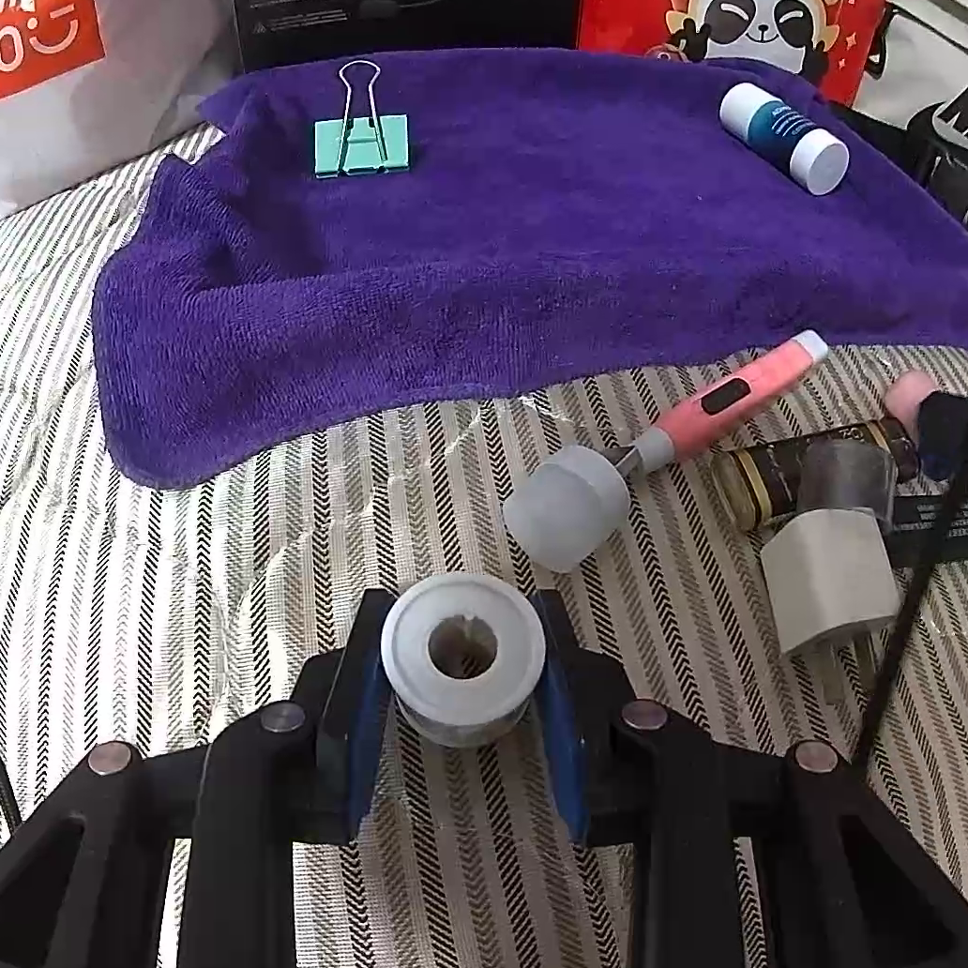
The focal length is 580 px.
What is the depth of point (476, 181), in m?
0.222
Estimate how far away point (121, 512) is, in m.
0.141
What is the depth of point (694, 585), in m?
0.131
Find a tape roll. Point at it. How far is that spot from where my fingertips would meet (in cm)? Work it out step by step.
Where the fingertips would meet: pixel (459, 610), depth ~ 13.1 cm
Tape roll: pixel (461, 641), depth ~ 10.3 cm
Forward = object depth - fingertip depth = 10.3 - 13.1 = -2.8 cm
Right of the fingertips ~ 0.0 cm
Down from the fingertips ~ -0.1 cm
Total distance = sqrt(forward**2 + right**2 + down**2) = sqrt((-2.8)**2 + 0.0**2 + (-0.1)**2) = 2.8 cm
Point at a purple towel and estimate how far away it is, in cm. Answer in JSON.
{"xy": [575, 218], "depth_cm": 20.8}
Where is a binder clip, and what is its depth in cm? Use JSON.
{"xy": [346, 145], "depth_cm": 21.9}
